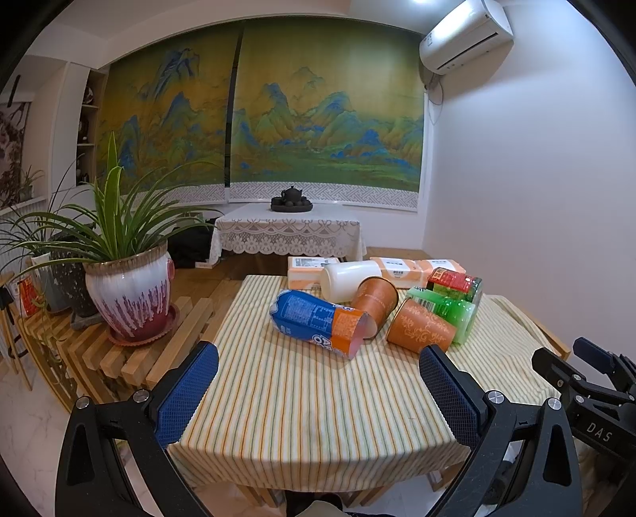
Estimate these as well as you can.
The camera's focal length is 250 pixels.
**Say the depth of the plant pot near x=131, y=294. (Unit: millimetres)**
approximately 262 millimetres

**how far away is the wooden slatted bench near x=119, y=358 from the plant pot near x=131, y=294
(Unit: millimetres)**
approximately 123 millimetres

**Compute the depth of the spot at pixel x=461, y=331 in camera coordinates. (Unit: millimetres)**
approximately 305 millimetres

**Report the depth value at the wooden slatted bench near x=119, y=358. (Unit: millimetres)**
approximately 273 millimetres

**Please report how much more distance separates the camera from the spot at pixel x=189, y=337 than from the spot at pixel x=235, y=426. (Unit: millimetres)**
approximately 160 millimetres

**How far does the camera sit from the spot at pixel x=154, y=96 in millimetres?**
approximately 1285 millimetres

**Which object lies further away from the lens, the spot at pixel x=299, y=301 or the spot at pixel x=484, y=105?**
the spot at pixel x=484, y=105

